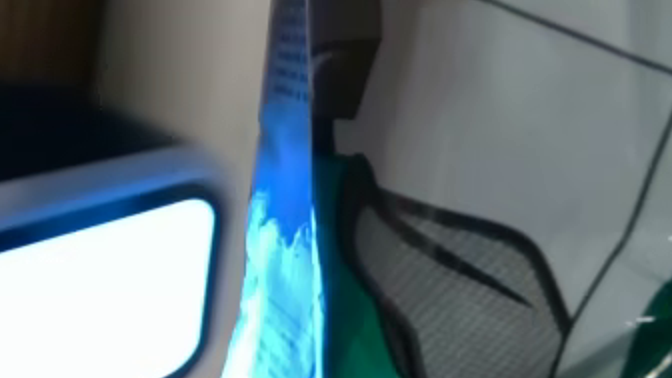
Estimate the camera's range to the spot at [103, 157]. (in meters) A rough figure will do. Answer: 0.15 metres
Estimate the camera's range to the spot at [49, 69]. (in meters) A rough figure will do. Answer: 0.23 metres
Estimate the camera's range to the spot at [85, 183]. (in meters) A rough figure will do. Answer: 0.15 metres
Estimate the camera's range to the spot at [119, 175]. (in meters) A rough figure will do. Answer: 0.15 metres
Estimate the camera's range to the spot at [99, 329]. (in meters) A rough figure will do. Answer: 0.17 metres
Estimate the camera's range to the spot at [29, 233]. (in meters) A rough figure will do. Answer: 0.14 metres
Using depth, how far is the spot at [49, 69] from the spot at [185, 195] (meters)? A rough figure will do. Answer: 0.10 metres
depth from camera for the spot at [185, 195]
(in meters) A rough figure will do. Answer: 0.17 metres
